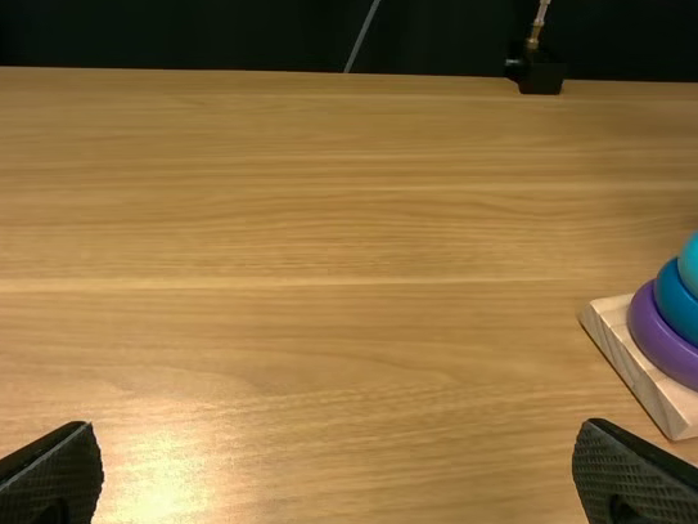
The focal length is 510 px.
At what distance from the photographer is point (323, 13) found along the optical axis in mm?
548

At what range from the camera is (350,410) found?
244 mm

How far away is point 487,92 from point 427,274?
1.084ft

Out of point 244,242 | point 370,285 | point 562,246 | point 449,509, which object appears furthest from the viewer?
point 562,246

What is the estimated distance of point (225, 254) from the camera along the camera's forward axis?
1.076 ft

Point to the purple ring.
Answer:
(688, 366)

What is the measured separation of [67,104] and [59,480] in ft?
1.667

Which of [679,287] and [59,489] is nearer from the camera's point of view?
[59,489]

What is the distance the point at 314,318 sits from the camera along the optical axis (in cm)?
29.0

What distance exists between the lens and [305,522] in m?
0.201

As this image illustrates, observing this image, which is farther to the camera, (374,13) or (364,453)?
(374,13)

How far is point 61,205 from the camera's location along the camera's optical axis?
357 mm

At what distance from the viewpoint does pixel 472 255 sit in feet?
1.131

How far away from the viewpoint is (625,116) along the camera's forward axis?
54.6cm

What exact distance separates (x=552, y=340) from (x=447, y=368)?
68 mm

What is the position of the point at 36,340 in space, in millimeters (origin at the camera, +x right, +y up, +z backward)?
(-168, -42, -262)

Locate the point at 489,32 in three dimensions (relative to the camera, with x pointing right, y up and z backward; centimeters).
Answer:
(15.9, 26.0, -58.1)

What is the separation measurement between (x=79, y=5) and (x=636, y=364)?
593mm

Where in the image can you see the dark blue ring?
[688, 322]
